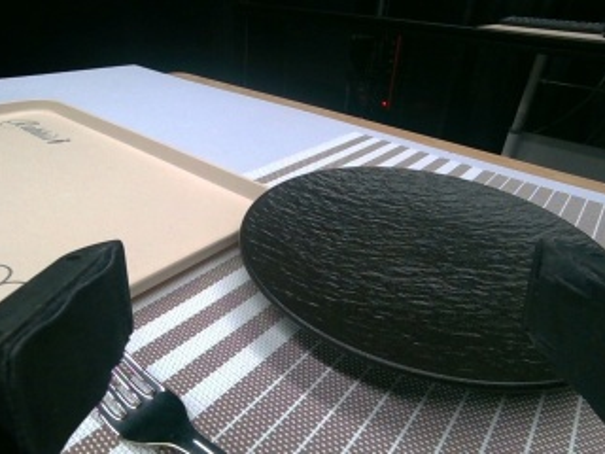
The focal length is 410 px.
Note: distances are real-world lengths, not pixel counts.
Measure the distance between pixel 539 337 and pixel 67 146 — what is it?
0.405 metres

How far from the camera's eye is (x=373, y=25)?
4.027 ft

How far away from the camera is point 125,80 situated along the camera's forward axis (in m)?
0.630

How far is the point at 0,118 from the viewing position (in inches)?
16.79

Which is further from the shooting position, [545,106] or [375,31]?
[545,106]

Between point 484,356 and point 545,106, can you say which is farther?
point 545,106

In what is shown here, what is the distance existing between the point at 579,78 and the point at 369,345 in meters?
1.682

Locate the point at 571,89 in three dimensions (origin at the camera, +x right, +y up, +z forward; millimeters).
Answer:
(949, 484, 1467)

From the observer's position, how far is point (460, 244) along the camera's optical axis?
0.850 feet

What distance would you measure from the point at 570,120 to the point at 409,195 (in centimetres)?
152.6

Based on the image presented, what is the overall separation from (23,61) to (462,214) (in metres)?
0.831

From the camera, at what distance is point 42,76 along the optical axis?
0.619m

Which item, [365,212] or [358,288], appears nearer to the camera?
[358,288]

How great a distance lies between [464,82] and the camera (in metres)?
1.587

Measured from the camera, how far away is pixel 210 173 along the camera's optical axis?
0.330 metres

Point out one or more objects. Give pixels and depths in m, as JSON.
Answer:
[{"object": "fork", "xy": [146, 409], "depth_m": 0.153}]

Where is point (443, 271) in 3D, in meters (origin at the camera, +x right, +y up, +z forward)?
(0.079, -0.025, 0.234)

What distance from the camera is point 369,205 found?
11.51 inches
